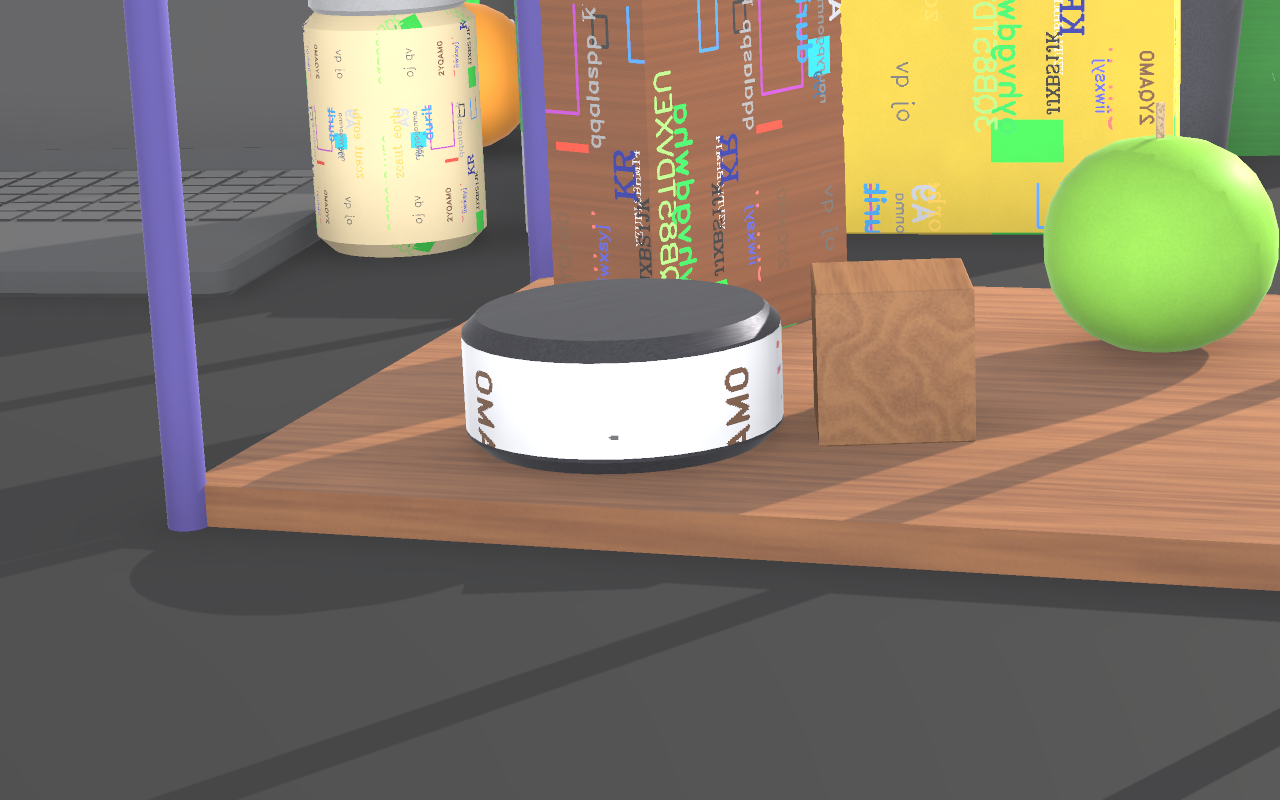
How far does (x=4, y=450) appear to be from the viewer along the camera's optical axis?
2.672ft

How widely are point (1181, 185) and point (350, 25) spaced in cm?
37.3

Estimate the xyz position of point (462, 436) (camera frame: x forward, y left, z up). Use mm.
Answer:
(765, 48, -10)

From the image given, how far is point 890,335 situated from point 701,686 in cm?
16.2

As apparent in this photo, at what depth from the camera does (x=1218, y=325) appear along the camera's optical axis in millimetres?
805

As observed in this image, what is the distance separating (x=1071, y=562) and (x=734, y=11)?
246 millimetres

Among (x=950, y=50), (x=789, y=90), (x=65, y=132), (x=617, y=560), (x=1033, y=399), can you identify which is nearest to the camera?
(x=617, y=560)

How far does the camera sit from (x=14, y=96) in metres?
1.241

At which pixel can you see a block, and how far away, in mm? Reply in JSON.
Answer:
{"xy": [893, 352], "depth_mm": 732}

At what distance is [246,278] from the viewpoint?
1.028 m

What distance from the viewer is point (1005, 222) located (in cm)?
106.5

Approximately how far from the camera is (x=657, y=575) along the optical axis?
67.4 cm

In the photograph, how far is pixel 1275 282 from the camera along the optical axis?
37.99 inches

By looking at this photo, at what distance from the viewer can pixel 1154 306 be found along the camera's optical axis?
0.797 meters

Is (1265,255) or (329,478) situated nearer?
(329,478)

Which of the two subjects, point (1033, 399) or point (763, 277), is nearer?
point (1033, 399)

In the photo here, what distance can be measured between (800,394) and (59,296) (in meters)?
0.345

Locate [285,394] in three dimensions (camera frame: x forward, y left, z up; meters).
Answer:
(0.867, 0.109, 0.002)
